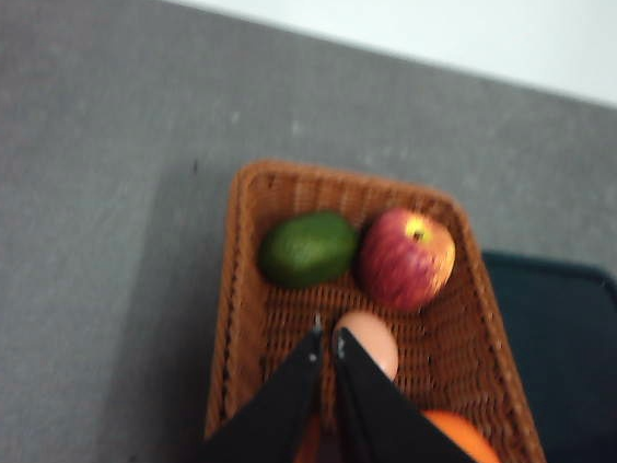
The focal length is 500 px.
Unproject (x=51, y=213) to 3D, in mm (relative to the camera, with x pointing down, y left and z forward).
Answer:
(-14, 197, 395)

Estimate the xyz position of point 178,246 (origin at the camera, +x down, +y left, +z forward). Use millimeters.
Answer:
(12, 103, 403)

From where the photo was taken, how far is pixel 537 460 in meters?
0.29

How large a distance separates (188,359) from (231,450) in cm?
28.6

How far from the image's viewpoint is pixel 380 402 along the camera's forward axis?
0.294ft

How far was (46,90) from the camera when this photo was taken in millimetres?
476

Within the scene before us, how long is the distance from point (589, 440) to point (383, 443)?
38.6 centimetres

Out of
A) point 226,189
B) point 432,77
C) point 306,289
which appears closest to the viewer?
point 306,289

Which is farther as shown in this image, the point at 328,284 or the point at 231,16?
the point at 231,16

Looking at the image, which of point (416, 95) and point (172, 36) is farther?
point (416, 95)

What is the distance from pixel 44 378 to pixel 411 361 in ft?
0.81

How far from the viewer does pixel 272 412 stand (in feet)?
0.29

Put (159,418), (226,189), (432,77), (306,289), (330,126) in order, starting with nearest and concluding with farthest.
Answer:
(159,418) → (306,289) → (226,189) → (330,126) → (432,77)

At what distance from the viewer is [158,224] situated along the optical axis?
41.1 centimetres

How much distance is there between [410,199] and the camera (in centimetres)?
41.7

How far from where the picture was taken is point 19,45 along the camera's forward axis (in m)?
0.51

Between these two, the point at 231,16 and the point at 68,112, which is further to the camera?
the point at 231,16

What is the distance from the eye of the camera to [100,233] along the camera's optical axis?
39.4 cm

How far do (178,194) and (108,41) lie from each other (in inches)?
8.95

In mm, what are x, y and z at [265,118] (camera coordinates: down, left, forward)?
(-120, 46, 528)

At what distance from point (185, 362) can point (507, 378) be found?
21.6 centimetres

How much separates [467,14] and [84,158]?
50.4 cm

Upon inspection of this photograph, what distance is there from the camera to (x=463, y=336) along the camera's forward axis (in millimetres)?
363
